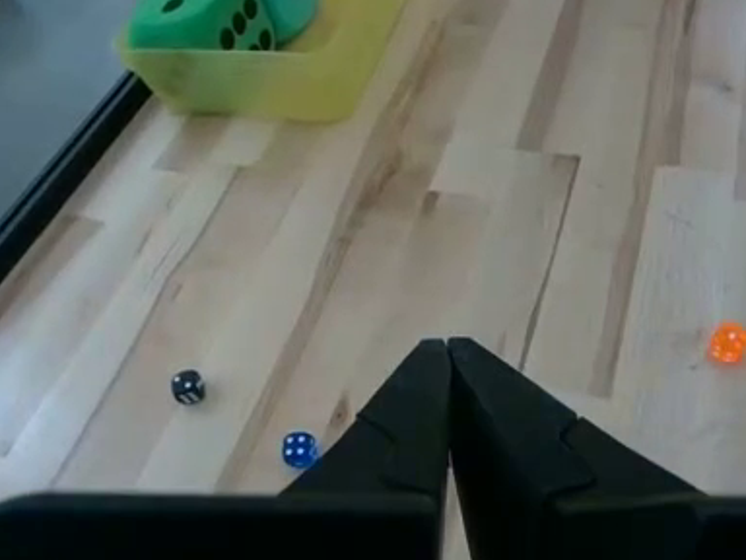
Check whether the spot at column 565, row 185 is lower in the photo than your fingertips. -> no
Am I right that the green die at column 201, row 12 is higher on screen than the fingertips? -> yes
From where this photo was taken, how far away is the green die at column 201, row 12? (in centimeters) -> 43.7 centimeters
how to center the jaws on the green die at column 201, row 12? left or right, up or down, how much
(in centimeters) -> left by 14.3 centimeters, up by 6.2 centimeters
